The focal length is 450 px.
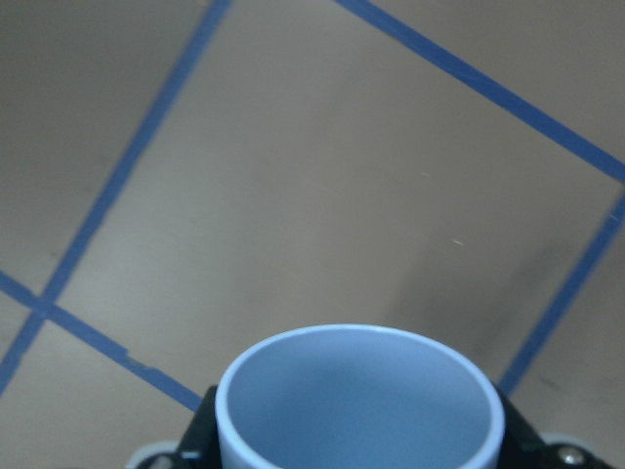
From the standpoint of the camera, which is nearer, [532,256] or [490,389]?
[490,389]

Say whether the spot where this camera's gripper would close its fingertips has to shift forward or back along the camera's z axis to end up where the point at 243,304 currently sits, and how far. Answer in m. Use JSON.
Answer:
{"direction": "forward", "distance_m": 0.099}

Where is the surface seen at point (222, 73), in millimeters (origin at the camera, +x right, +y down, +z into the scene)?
(-51, -91, 254)

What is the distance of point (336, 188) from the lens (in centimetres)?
25.5

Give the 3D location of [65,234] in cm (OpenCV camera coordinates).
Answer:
(-14.2, -0.1, 26.0)

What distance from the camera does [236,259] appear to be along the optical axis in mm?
258

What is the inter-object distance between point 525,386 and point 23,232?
11.85 inches

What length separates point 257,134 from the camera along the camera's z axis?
0.836ft

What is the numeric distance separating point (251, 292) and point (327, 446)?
0.12 meters

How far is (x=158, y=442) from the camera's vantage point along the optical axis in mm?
264

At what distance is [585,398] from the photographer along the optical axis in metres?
0.26

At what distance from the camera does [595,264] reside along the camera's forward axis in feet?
0.83

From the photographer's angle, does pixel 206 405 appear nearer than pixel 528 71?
Yes

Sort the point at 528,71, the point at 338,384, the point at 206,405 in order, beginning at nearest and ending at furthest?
the point at 206,405 → the point at 338,384 → the point at 528,71

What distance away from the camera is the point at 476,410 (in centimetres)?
13.7

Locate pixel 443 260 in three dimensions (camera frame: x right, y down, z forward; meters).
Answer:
(0.073, 0.014, 0.255)

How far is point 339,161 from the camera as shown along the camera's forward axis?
0.834ft

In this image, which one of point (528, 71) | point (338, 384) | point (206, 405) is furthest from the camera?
point (528, 71)

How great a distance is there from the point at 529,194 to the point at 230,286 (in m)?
0.18

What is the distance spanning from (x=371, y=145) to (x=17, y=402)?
255 mm

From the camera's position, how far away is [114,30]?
0.25 meters

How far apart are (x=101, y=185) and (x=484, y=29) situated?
23.1 centimetres

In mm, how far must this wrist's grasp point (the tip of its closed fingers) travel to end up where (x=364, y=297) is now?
101

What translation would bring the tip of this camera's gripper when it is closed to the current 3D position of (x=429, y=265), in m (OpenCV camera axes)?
(0.053, -0.041, 0.095)

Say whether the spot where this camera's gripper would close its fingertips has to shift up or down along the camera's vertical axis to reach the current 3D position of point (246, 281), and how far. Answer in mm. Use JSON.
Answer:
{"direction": "up", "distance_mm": 32}

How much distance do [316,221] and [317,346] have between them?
0.356 feet

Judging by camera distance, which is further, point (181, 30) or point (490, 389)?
point (181, 30)
